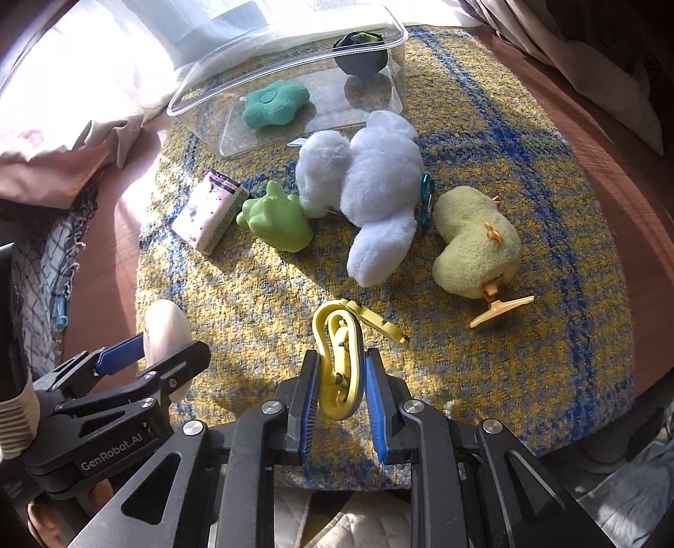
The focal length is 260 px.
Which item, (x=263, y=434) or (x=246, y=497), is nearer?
(x=246, y=497)

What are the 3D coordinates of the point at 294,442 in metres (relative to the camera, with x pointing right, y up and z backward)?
(-0.012, -0.047, -0.062)

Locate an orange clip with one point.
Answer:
(500,311)

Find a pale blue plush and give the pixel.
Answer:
(370, 185)

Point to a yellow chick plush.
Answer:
(475,241)

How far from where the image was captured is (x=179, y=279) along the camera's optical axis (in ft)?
0.788

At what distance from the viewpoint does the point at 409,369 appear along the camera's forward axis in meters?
0.175

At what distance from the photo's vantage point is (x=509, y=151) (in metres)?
0.188

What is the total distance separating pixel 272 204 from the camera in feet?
0.589

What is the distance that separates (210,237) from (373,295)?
158 mm

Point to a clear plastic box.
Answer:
(210, 89)

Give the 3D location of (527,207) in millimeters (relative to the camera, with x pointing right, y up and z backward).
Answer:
(163, 59, -175)

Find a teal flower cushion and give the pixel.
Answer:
(273, 104)

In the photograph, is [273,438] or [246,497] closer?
[246,497]

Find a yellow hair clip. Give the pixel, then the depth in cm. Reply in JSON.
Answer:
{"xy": [339, 359], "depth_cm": 10.9}

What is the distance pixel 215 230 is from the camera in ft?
0.738

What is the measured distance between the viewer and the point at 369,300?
0.633ft

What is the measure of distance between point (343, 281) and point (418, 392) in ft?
0.333

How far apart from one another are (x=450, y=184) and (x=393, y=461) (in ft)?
0.676

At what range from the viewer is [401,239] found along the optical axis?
15.5 centimetres

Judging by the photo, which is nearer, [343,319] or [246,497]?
[246,497]

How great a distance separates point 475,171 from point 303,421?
225mm

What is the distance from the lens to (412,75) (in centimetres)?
24.1
